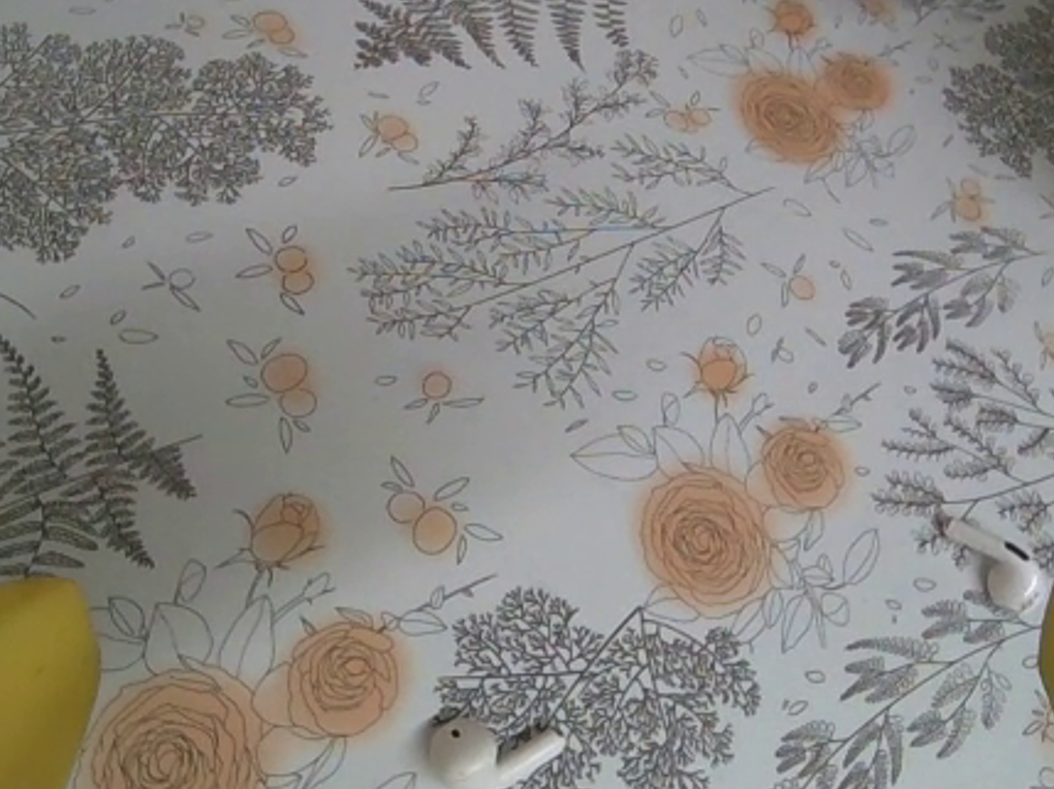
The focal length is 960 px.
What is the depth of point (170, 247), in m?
0.282
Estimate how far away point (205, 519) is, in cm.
24.5
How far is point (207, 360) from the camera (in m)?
0.267
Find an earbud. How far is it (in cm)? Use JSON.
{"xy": [468, 758], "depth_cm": 22.3}
